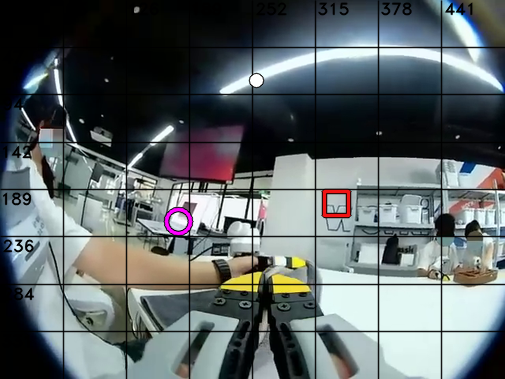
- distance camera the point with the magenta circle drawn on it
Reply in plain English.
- 0.94 metres, roughly.
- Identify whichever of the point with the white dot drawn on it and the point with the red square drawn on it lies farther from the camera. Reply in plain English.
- The point with the red square drawn on it.
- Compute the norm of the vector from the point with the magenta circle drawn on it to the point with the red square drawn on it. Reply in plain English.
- Roughly 2.61 metres.
